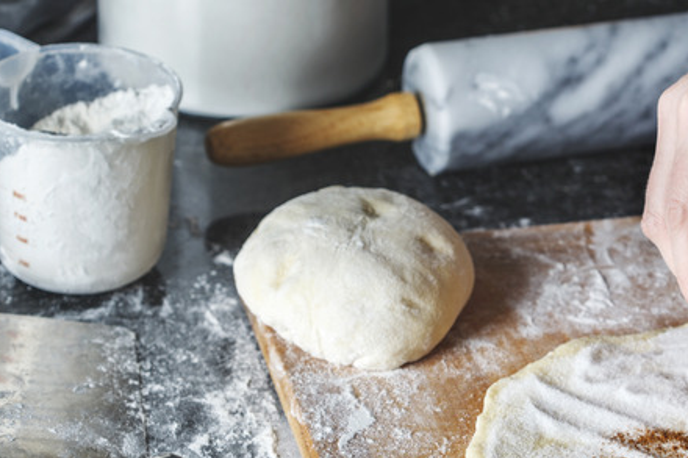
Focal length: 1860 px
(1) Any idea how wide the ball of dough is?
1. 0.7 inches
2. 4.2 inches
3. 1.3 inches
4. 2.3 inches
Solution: 2
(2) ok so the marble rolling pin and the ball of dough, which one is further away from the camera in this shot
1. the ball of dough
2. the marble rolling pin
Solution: 2
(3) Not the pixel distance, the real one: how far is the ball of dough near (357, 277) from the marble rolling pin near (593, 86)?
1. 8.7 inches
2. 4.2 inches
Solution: 1
